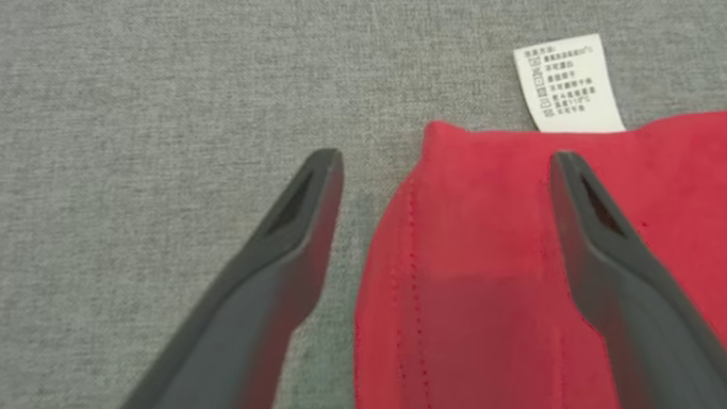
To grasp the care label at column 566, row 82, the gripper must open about 2.6 centimetres.
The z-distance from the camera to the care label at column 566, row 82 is 14.8 centimetres.
